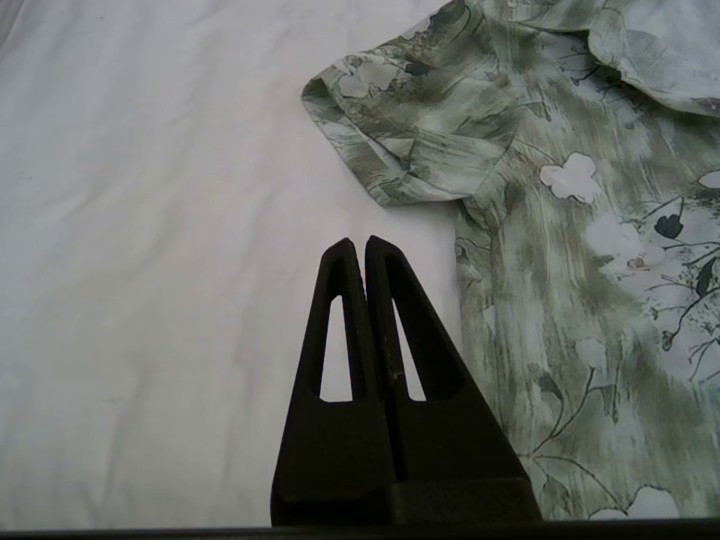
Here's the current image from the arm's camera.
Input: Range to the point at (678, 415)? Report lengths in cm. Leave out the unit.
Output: 26.5
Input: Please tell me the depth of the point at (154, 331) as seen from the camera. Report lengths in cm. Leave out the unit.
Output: 28.7
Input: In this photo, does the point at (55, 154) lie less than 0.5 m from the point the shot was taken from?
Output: Yes
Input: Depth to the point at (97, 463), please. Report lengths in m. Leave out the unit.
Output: 0.253
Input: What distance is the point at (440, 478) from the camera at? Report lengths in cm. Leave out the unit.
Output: 7.0
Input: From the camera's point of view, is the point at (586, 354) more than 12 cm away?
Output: Yes
